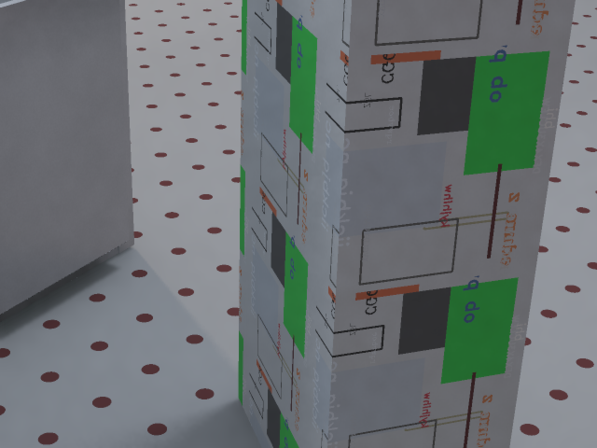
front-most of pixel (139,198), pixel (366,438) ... pixel (366,438)
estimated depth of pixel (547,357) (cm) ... 45.3
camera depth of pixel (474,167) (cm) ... 29.1
